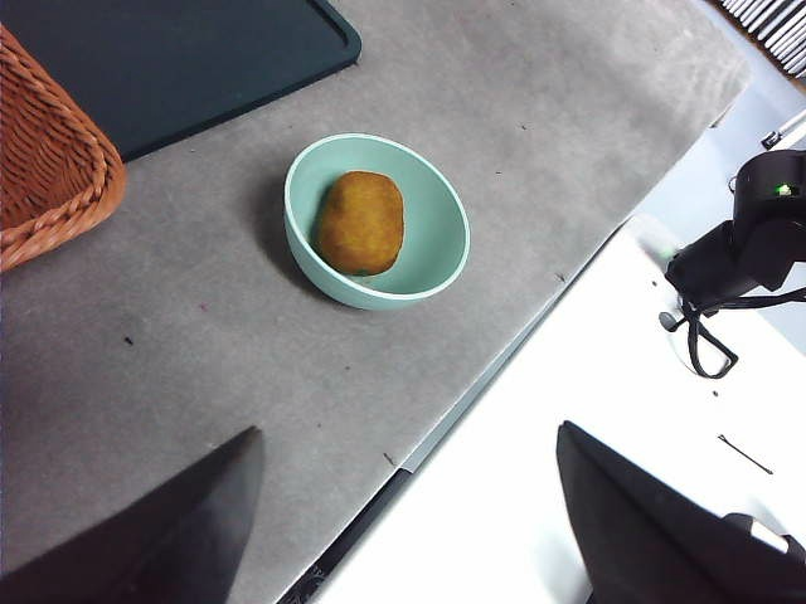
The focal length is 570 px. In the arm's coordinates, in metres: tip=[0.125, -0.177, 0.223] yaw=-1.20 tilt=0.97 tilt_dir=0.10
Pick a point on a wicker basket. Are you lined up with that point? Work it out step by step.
Wicker basket: at (63, 175)
Spot straight below the gripper: (265, 570)
Offset right in the picture ≈ -0.132 m
Offset up in the picture ≈ 0.169 m
Picture right, in the arm's axes = (cos(yaw), sin(yaw)) = (cos(-1.20), sin(-1.20)) = (0.362, -0.932)
Picture up, in the arm's axes = (-sin(yaw), cos(yaw)) = (0.932, 0.362)
Move = offset right × picture right + offset up × picture up = -0.132 × (0.362, -0.932) + 0.169 × (0.932, 0.362) = (0.110, 0.184) m
Target = tip + move = (0.125, -0.177) + (0.110, 0.184) = (0.235, 0.007) m
Length of the move = √(0.110² + 0.184²) = 0.214 m
Lined up (within 0.02 m)? 0.214 ≥ 0.02, so no
